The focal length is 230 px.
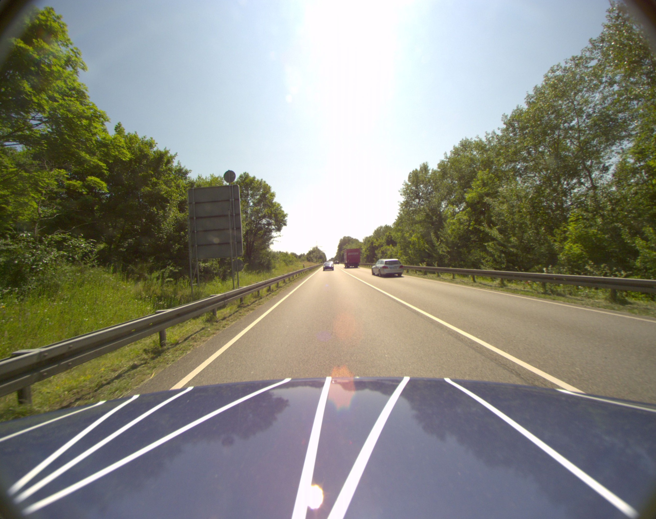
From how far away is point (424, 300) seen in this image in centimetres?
887

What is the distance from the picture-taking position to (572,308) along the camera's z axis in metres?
6.72

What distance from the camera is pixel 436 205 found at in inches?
896

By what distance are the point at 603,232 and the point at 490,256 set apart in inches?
230

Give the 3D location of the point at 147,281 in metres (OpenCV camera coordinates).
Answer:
(-7.90, 0.85, 10.00)

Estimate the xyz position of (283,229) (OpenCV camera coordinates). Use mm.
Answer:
(-5866, -4172, 29656)

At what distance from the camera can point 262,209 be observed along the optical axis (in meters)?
26.7

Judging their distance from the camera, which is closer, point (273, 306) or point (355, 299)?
point (273, 306)

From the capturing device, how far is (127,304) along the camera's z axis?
7.71m

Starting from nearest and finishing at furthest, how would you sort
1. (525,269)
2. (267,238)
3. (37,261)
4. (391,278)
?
(37,261)
(525,269)
(391,278)
(267,238)

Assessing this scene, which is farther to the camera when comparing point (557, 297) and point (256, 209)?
point (256, 209)

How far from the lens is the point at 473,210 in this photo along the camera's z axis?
18.1 meters

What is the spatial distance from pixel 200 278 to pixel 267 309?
6.88 metres

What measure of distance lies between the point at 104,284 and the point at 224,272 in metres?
8.73

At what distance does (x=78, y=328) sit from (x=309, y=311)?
18.6 feet

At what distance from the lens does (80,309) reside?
6511 millimetres

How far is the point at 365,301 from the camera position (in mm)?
9121

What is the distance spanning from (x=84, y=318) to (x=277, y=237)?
26714 mm

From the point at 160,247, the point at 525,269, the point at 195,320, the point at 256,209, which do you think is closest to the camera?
the point at 195,320

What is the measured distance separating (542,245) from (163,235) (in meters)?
20.2

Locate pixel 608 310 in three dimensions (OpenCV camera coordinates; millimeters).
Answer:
(7322, 1268, 6035)

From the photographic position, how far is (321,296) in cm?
1063

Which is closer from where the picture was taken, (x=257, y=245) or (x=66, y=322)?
(x=66, y=322)
